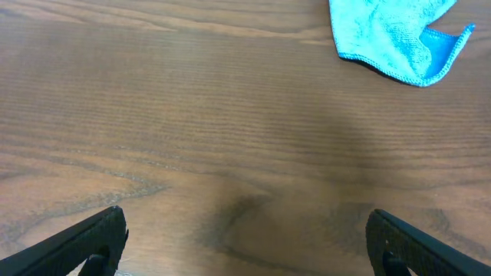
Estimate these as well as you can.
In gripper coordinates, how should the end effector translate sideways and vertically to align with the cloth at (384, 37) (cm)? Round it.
right by 16 cm, up by 6 cm
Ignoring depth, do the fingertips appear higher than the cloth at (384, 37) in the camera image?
no
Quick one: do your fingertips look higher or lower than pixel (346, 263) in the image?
higher
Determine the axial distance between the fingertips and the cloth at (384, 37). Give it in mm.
223 mm
